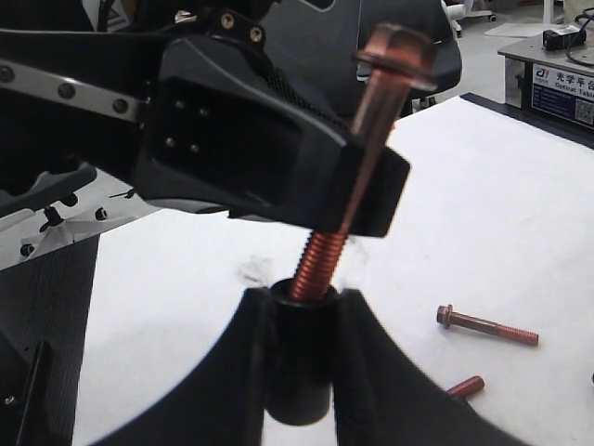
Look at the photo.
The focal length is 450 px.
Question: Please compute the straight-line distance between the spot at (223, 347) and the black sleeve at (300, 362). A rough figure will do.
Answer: about 0.03 metres

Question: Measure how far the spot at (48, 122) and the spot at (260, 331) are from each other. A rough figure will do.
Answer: about 0.09 metres

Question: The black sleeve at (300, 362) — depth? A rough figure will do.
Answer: about 0.11 metres

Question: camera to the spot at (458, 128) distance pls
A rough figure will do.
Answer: about 0.67 metres

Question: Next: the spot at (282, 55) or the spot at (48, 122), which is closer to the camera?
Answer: the spot at (48, 122)

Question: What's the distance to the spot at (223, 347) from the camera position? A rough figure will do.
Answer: about 0.09 metres

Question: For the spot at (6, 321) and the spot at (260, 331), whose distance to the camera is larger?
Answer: the spot at (6, 321)

